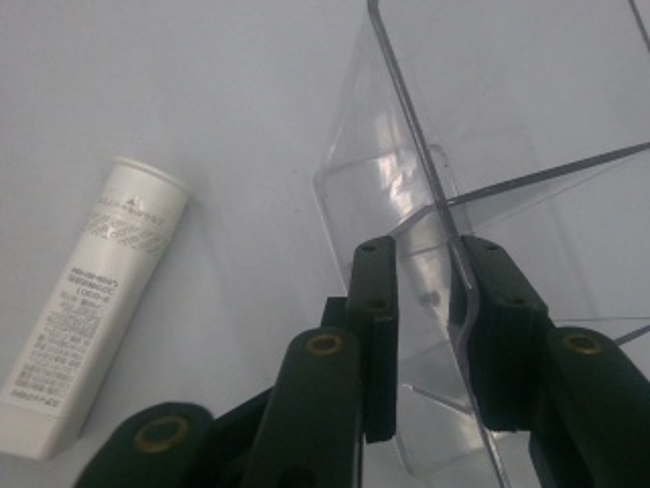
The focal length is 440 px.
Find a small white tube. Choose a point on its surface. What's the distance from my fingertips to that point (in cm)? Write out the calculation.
Where the fingertips would meet: pixel (413, 269), depth ≈ 11.2 cm
Small white tube: pixel (37, 413), depth ≈ 12.3 cm
Ahead = object depth - fingertip depth = 12.3 - 11.2 = 1.1 cm
Right of the fingertips ≈ -10.4 cm
Down from the fingertips ≈ 4.1 cm
Distance = √(ahead² + right² + down²) = √(1.1² + (-10.4)² + 4.1²) = 11.2 cm
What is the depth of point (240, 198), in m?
0.169
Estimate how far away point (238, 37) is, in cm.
18.1
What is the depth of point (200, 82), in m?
0.173
